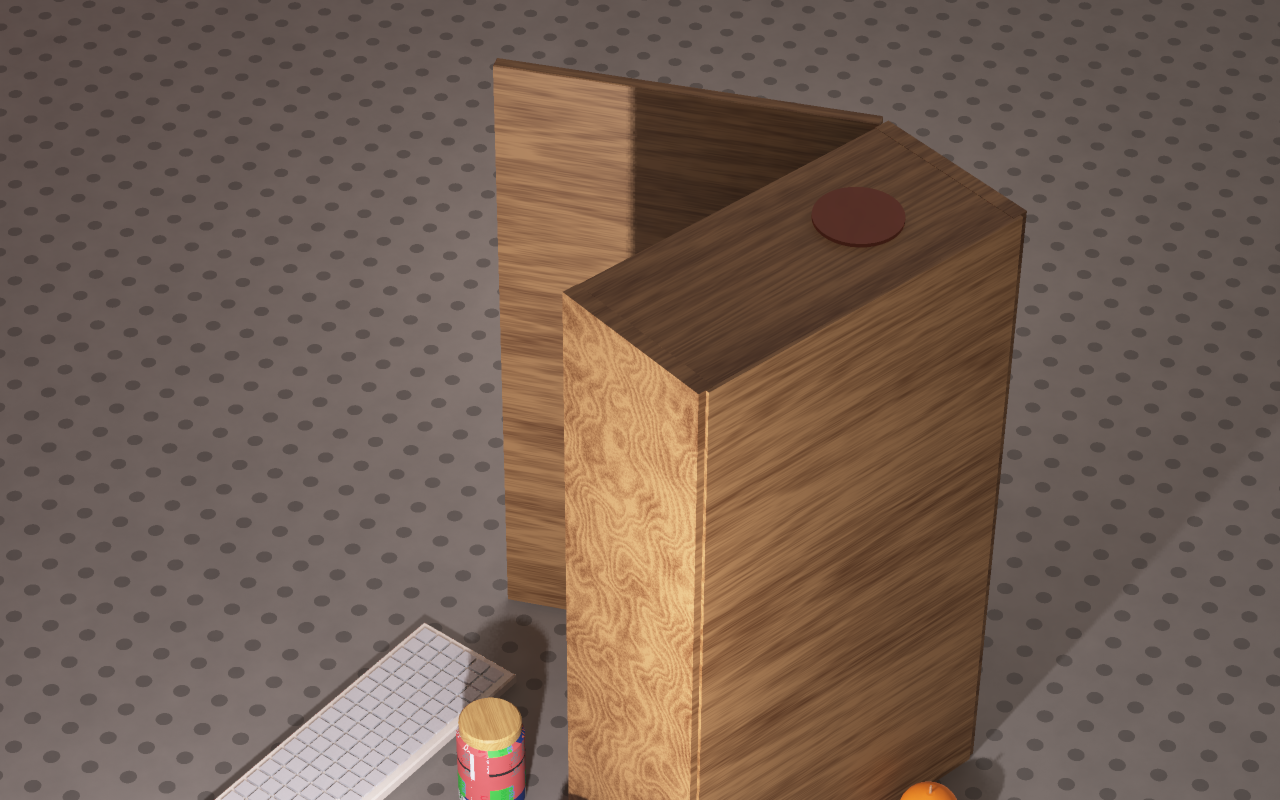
Question: Determine the distance from the keyboard at pixel x=378, y=725 to the jar at pixel x=491, y=751. Report lengths in feet.
Answer: 0.6 ft

Question: Work out how far the coaster at pixel x=858, y=217 is from the point at x=972, y=742. Report lengths in feet.
Answer: 2.4 ft

Question: From this vantage point, how far off is the jar at pixel x=491, y=751 (feet)?
Answer: 11.3 ft

Question: How far does the camera sit from the coaster at pixel x=858, y=217 (feet)?
Answer: 10.2 ft

Question: From where the camera stands, is the point at x=739, y=474 or the keyboard at pixel x=378, y=725 closer?
Answer: The point at x=739, y=474

